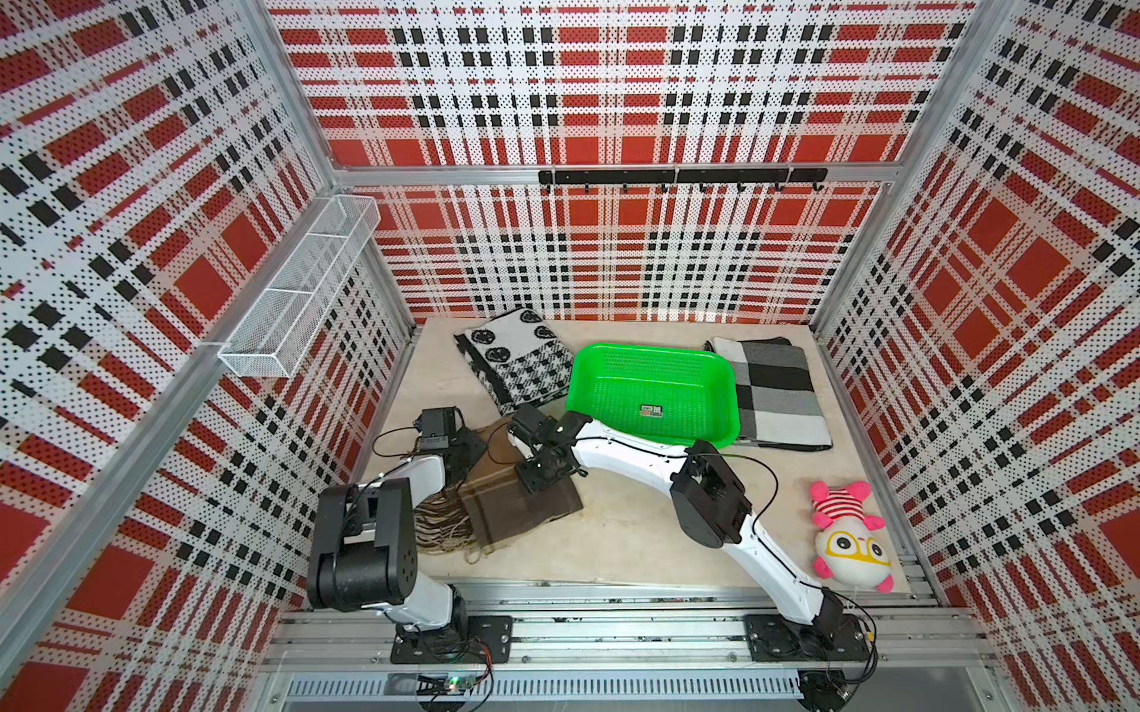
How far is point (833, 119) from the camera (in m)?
0.852
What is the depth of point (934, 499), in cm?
86.5
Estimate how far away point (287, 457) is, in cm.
79.7
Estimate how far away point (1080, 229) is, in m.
0.601
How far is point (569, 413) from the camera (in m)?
0.722
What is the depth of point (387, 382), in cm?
117.1
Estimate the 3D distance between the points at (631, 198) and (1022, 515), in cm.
90.7
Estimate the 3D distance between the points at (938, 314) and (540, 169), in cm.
84.6
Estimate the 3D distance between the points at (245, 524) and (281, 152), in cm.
65.1
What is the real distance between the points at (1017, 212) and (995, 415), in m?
0.329
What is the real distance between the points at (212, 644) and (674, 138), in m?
1.154
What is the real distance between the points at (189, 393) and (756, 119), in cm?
103.4
